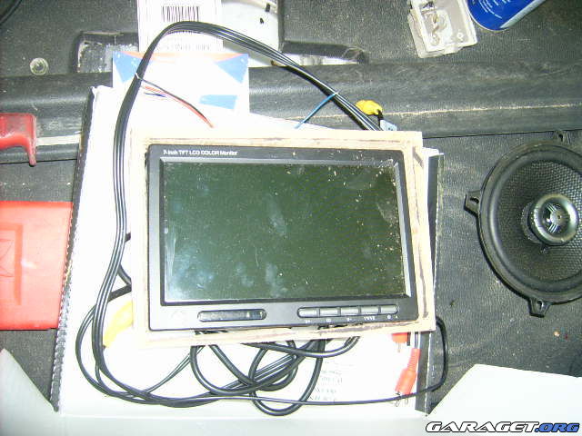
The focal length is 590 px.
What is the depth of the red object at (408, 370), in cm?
40.0
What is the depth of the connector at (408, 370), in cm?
40.0
